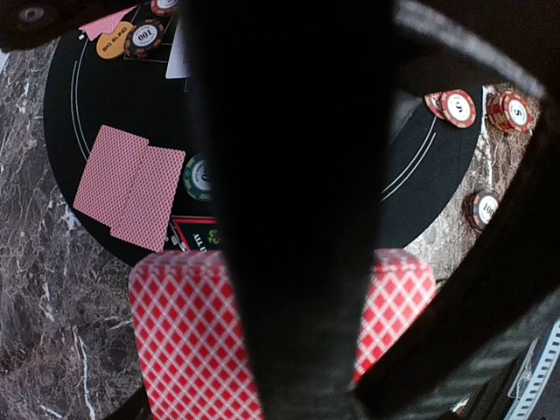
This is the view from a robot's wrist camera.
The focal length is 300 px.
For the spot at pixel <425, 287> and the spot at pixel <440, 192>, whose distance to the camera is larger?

the spot at pixel <440, 192>

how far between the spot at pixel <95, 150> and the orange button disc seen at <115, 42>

roughly 121 mm

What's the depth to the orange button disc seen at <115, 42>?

roughly 257 mm

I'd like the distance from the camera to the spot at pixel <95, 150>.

roughly 256 mm

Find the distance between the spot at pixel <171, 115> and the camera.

roughly 253 mm

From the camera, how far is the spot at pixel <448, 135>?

roughly 240 mm

